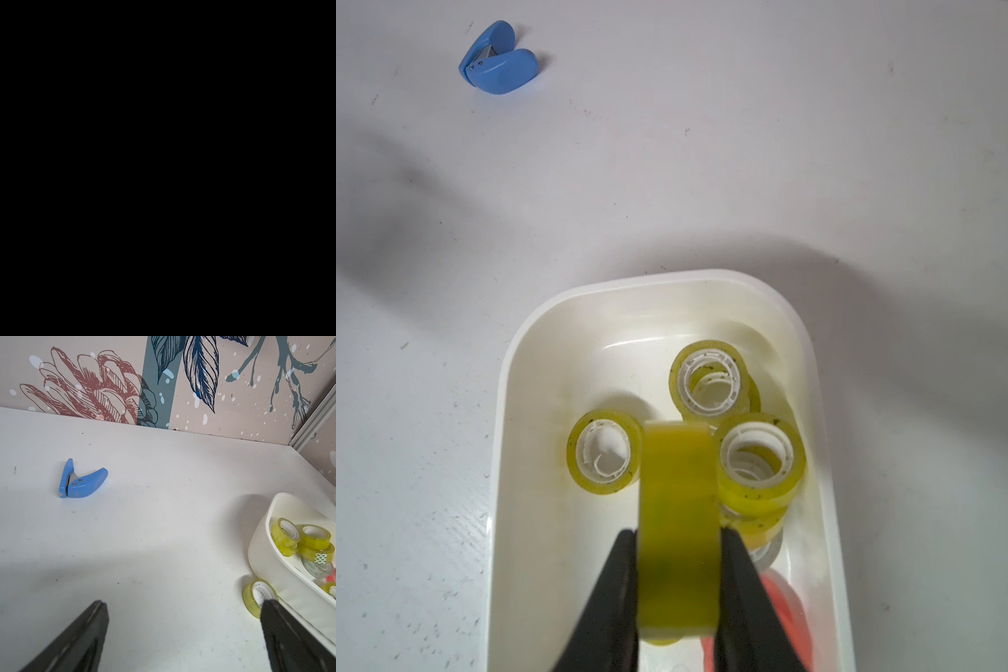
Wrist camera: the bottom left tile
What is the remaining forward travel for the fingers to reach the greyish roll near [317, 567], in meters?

0.170 m

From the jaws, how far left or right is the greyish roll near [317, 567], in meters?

0.220 m right

